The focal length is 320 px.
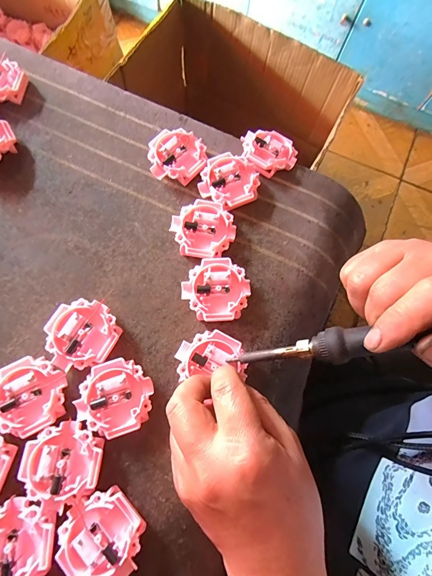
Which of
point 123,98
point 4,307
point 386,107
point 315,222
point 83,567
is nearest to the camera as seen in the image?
point 83,567

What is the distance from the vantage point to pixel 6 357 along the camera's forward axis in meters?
0.25

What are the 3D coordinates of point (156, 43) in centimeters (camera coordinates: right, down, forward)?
(-13.7, -55.9, 72.2)

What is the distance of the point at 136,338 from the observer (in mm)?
258

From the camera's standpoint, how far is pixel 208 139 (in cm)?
31.4

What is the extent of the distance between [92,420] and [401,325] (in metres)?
0.21

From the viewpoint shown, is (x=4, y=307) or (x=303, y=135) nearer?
(x=4, y=307)

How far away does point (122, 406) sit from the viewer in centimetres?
23.3

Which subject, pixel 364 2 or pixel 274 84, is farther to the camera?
pixel 364 2

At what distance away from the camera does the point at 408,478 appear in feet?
0.82

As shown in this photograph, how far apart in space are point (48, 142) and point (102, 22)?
0.55 m

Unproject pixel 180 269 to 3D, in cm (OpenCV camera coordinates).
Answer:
(-3.1, -1.6, 27.6)

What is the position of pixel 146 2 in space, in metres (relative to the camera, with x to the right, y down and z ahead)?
(-0.252, -1.038, 1.147)

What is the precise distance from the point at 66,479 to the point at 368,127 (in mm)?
1374

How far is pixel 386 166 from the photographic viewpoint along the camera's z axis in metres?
1.13

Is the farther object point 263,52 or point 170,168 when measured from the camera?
point 263,52

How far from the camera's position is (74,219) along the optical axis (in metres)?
0.28

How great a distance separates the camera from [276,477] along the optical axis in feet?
0.55

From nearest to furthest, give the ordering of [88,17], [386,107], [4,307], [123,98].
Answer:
[4,307]
[123,98]
[88,17]
[386,107]

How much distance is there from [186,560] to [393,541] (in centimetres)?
15.2

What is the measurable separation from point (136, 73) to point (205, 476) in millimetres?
924

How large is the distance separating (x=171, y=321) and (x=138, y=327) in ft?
0.09

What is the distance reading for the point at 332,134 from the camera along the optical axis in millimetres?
540
